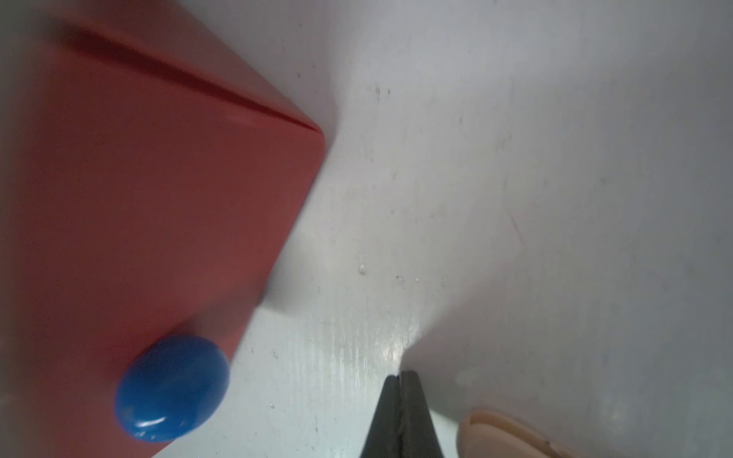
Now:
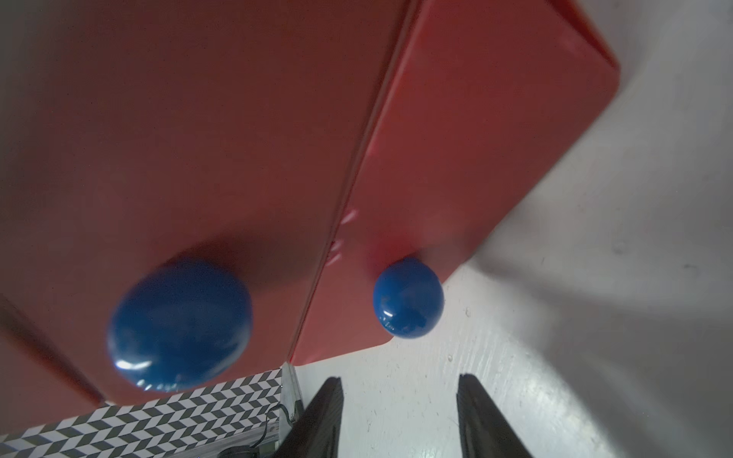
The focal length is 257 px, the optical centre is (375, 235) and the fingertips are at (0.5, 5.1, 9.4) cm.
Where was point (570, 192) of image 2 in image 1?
[321, 228]
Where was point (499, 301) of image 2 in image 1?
[297, 335]
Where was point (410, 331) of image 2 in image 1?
[191, 424]
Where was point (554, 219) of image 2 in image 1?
[316, 253]
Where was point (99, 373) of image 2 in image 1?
out of view
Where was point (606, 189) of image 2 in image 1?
[341, 224]
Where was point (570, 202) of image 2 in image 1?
[323, 237]
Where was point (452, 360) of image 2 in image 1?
[275, 405]
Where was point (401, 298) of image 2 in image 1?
[160, 394]
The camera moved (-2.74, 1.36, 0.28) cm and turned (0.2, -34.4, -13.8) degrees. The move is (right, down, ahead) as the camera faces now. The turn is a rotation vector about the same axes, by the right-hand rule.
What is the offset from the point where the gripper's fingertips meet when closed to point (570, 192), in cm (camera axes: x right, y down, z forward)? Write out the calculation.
Same point in image 1: (321, 228)
Lens distortion: small
With the camera's turn undone = (321, 228) rotated by (-0.2, 34.4, 13.8) degrees = (483, 235)
Parallax in x = 483 - 570 = -87 px
Pixels from centre = 483 - 375 = 108 px
Depth = (focal length * move right - pixels from centre * move ahead) / parallax = (257 * (-2.74) - 108 * 0.28) / (-87) = (-704.18 - 30.24) / (-87) = -734.42 / (-87) = 8.4 cm
Right of the camera = (x - centre x) * depth / focal length = (570 - 375) * 8.4 / 257 = 6.4 cm
Down from the camera = (y - centre y) * depth / focal length = (192 - 235) * 8.4 / 257 = -1.4 cm
Offset = (right, down, depth) - fingertips = (6.4, -1.4, 8.4) - (0.5, 5.1, 9.4) = (5.9, -6.5, -1.0) cm
Between the fingers? no
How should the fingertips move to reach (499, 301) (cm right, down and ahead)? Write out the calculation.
Same point in image 1: (297, 335)
Lens distortion: small
With the camera's turn undone = (297, 335) rotated by (-0.2, 34.4, 13.8) degrees = (433, 331)
Parallax in x = 433 - 499 = -66 px
Pixels from centre = 433 - 375 = 58 px
Depth = (focal length * move right - pixels from centre * move ahead) / parallax = (257 * (-2.74) - 58 * 0.28) / (-66) = (-704.18 - 16.24) / (-66) = -720.42 / (-66) = 10.9 cm
Right of the camera: about 5.3 cm
Down from the camera: about 2.6 cm
Offset = (right, down, depth) - fingertips = (5.3, 2.6, 10.9) - (0.5, 5.1, 9.4) = (4.8, -2.5, 1.5) cm
Between the fingers? no
